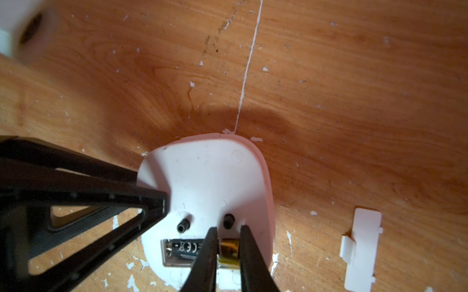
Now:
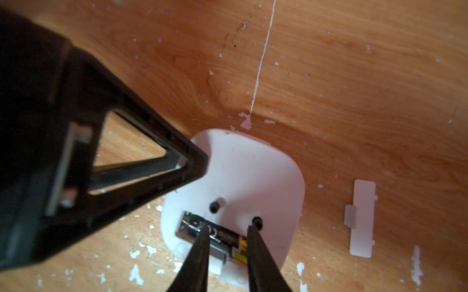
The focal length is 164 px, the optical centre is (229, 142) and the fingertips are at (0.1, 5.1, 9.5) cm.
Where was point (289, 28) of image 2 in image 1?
[281, 22]
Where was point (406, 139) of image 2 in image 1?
[430, 161]
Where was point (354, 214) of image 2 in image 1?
[352, 246]
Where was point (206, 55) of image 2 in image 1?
[186, 64]
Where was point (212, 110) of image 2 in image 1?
[194, 127]
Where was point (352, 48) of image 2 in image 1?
[363, 42]
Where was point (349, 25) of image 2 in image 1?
[361, 11]
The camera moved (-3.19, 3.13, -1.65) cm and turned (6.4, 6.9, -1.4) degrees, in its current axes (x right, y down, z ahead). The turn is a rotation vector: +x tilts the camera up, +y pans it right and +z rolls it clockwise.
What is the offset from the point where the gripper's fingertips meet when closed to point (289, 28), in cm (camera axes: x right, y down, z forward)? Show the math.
Match in image 1: (281, 22)
Lens distortion: small
With the camera's turn undone = (281, 22) rotated by (-6.4, -6.9, 1.4) degrees = (260, 52)
Shift in x = 260 - 289 = -29 px
Pixels from centre = 260 - 229 = 31 px
Depth = (focal length * move right - pixels from centre * move ahead) / shift = (164 * (-3.19) - 31 * (-1.65)) / (-29) = (-523.16 - (-51.15)) / (-29) = -472.01 / (-29) = 16.3 cm
Right of the camera: about 6.0 cm
Down from the camera: about -10.6 cm
From the fingertips = (right, down, depth) - fingertips = (6.0, -10.6, 16.3) - (0.1, 5.1, 9.5) = (5.9, -15.7, 6.8) cm
Between the fingers? no
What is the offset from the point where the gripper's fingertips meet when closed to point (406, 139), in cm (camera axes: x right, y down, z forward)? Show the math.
Match in image 1: (430, 161)
Lens distortion: small
With the camera's turn undone = (430, 161) rotated by (-6.4, -6.9, 1.4) degrees = (389, 181)
Shift in y = 181 - 139 = 42 px
Pixels from centre = 181 - 142 = 39 px
Depth = (focal length * move down - pixels from centre * move ahead) / shift = (164 * 3.13 - 39 * (-1.65)) / 42 = (513.32 - (-64.35)) / 42 = 577.67 / 42 = 13.8 cm
Right of the camera = (x - centre x) * depth / focal length = (406 - 229) * 13.8 / 164 = 14.9 cm
Down from the camera = (y - centre y) * depth / focal length = (139 - 142) * 13.8 / 164 = -0.3 cm
From the fingertips = (right, down, depth) - fingertips = (14.9, -0.3, 13.8) - (0.1, 5.1, 9.5) = (14.8, -5.4, 4.3) cm
Between the fingers? no
